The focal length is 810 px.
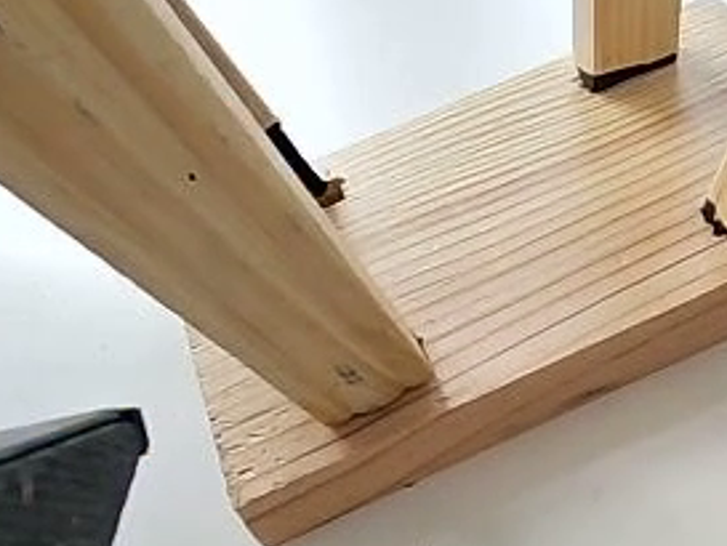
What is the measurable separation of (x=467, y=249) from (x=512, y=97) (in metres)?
0.079

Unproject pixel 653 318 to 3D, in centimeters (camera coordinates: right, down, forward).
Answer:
(8.1, 1.2, 21.9)

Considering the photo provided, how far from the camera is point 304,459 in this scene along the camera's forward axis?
0.732ft

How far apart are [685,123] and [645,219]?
4.8cm

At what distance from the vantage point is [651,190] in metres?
0.254

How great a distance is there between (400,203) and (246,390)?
8.5 centimetres

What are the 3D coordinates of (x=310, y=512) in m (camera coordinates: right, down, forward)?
(-0.015, 0.068, 0.229)

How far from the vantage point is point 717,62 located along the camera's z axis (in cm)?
29.0

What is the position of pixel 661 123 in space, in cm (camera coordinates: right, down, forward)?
(10.2, -5.2, 27.5)

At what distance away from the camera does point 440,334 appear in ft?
0.783

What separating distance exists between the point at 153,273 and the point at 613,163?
0.161 meters

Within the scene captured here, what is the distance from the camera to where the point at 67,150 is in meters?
0.144

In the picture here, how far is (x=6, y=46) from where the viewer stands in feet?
0.423

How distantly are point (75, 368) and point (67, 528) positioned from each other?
24.3 centimetres

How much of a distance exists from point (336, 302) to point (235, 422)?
0.067m

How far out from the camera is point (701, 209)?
0.241 metres

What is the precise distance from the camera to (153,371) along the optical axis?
305 mm

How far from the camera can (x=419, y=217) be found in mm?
278
